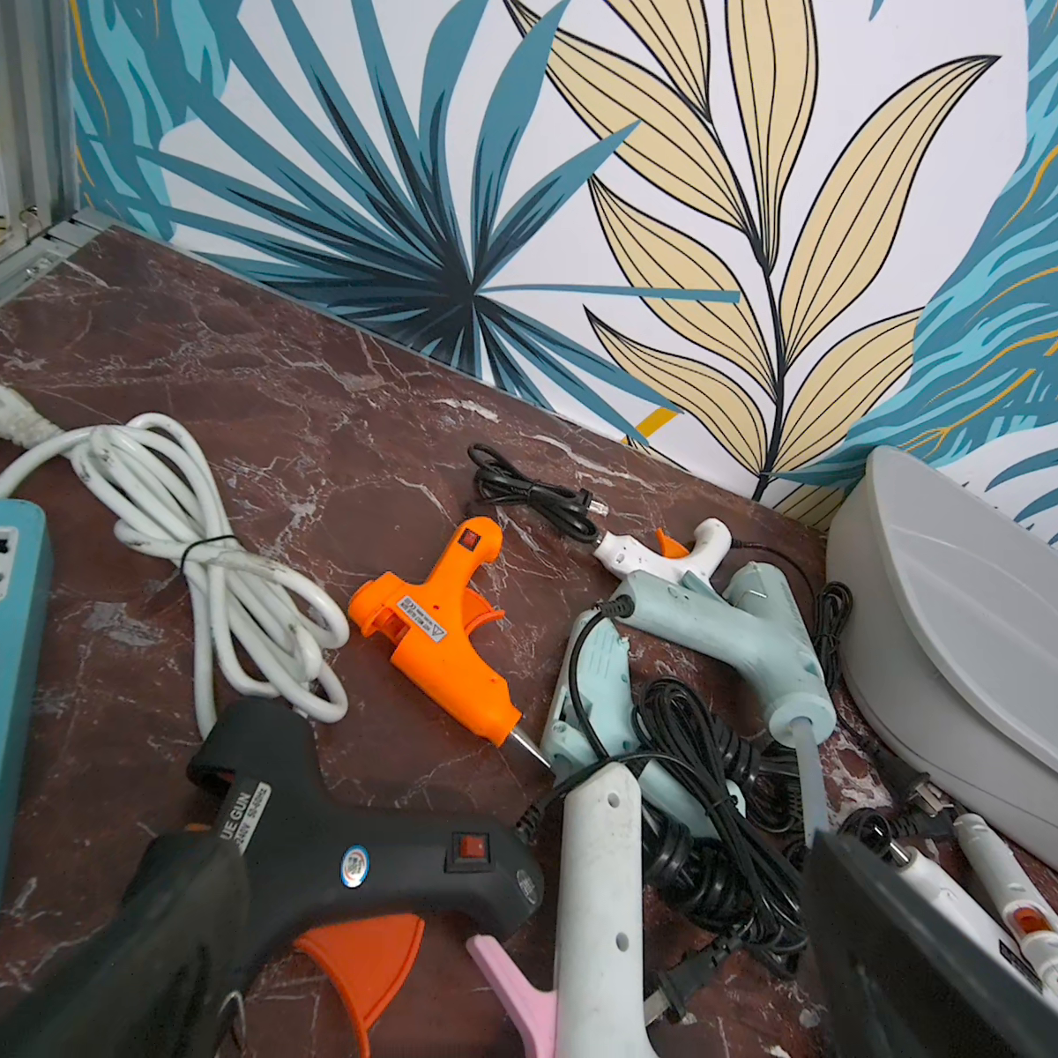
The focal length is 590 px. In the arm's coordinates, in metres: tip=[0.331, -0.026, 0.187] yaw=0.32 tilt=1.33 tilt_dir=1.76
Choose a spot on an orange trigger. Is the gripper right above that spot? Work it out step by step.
Orange trigger: at (362, 953)
Where the gripper would land: (291, 1047)
Gap right in the picture ≈ 0.014 m
Gap up in the picture ≈ 0.023 m
Picture right, in the arm's axes = (cos(yaw), sin(yaw)) = (cos(0.32), sin(0.32)) = (0.949, 0.315)
Picture up, in the arm's axes = (-sin(yaw), cos(yaw)) = (-0.315, 0.949)
Move = gap right · picture right + gap up · picture up = 0.014 · (0.949, 0.315) + 0.023 · (-0.315, 0.949) = (0.006, 0.026) m
Target = tip + move = (0.331, -0.026) + (0.006, 0.026) = (0.337, 0.000) m
Distance to move = √(0.006² + 0.026²) = 0.027 m
Lined up (within 0.02 m)? 0.027 ≥ 0.02, so no
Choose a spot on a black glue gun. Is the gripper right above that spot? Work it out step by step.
Black glue gun: at (298, 861)
Where the gripper would land: (291, 1047)
Gap right in the picture ≈ -0.017 m
Gap up in the picture ≈ 0.041 m
Picture right, in the arm's axes = (cos(yaw), sin(yaw)) = (cos(0.32), sin(0.32)) = (0.949, 0.315)
Picture up, in the arm's axes = (-sin(yaw), cos(yaw)) = (-0.315, 0.949)
Move = gap right · picture right + gap up · picture up = -0.017 · (0.949, 0.315) + 0.041 · (-0.315, 0.949) = (-0.029, 0.034) m
Target = tip + move = (0.331, -0.026) + (-0.029, 0.034) = (0.302, 0.008) m
Distance to move = √((-0.029)² + 0.034²) = 0.045 m
Lined up (within 0.02 m)? 0.045 ≥ 0.02, so no
